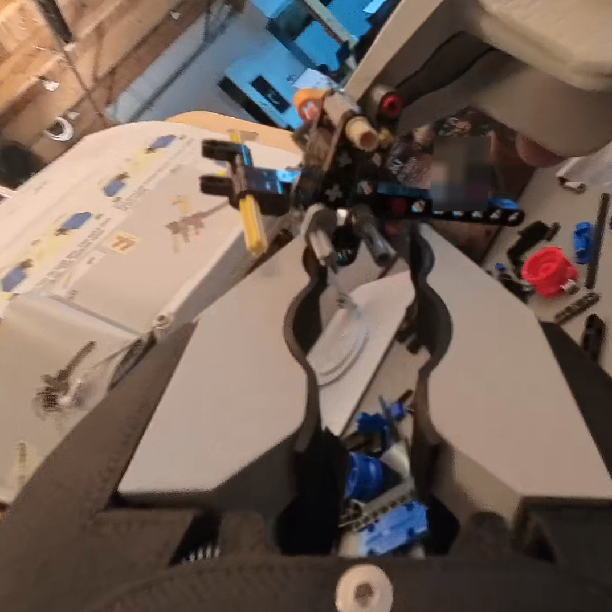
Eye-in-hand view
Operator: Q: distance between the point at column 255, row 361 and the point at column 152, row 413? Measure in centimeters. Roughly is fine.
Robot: 2cm
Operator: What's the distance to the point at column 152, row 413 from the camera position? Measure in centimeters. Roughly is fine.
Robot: 8cm
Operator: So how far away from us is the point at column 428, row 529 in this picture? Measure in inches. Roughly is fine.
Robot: 10in
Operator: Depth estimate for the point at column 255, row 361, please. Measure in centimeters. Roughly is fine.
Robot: 9cm
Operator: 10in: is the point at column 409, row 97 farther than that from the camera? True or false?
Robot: false
